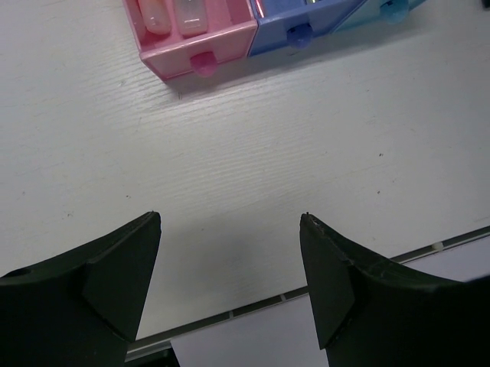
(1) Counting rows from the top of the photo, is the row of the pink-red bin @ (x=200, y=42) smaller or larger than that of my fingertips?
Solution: smaller
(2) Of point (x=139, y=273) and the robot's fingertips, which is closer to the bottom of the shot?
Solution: point (x=139, y=273)
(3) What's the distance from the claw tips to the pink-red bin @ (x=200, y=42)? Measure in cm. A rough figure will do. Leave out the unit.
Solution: 11
